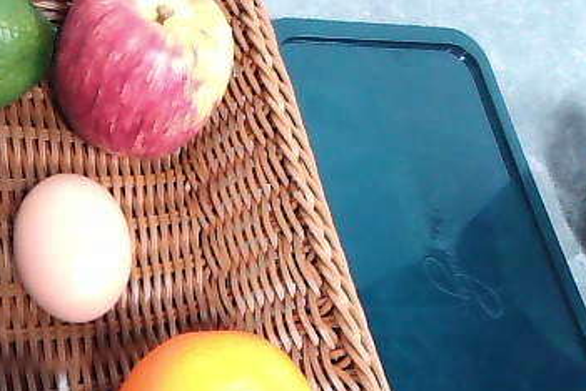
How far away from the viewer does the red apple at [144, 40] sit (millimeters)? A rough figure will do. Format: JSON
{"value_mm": 285}
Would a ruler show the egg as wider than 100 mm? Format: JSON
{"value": false}
